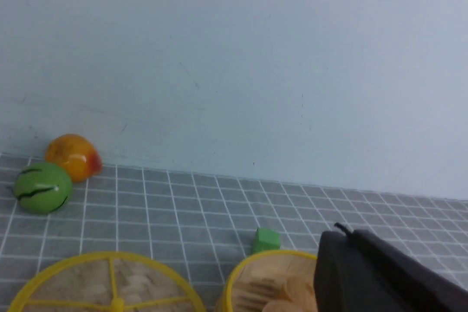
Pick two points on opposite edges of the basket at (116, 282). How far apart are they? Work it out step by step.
True size ≈ 18.2 cm
Edges: (29, 281), (186, 281)
Size in pixels = 186 - 29 = 157 px
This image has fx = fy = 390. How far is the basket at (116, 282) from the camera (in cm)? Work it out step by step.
Depth = focal length · true size / size in pixels = 390 · 18.2 / 157 = 45.2 cm
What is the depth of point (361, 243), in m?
0.103
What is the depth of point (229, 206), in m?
0.692
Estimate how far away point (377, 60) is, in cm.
69.2
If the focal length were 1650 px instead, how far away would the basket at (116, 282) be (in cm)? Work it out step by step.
Depth = focal length · true size / size in pixels = 1650 · 18.2 / 157 = 191.3 cm
